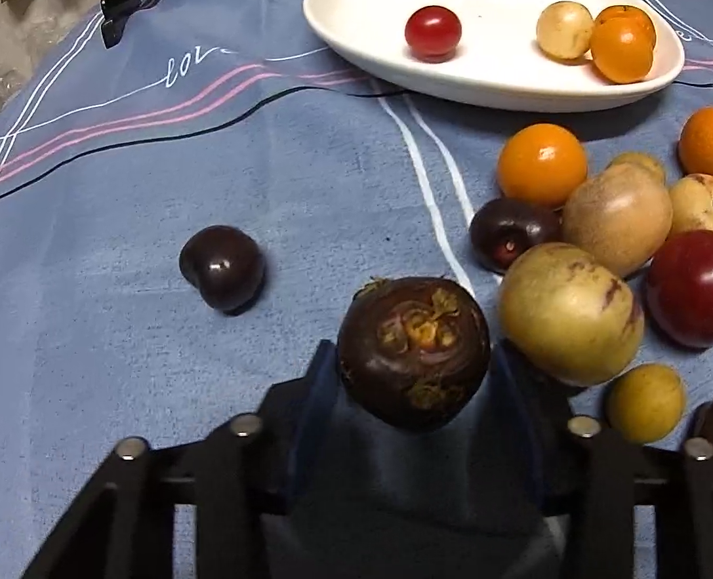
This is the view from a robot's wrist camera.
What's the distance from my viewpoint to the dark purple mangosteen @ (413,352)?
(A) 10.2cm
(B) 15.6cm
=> (A) 10.2cm
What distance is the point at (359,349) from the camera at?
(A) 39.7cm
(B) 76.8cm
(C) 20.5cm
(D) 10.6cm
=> (D) 10.6cm
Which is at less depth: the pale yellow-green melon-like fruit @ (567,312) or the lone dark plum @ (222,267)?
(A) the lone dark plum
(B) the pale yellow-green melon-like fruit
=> (B) the pale yellow-green melon-like fruit
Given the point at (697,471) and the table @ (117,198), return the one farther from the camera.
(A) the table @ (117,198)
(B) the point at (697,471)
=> (A) the table @ (117,198)
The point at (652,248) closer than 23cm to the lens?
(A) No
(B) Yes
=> (B) Yes
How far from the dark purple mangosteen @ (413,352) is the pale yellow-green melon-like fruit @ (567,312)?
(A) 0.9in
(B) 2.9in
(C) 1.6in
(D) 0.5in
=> (C) 1.6in
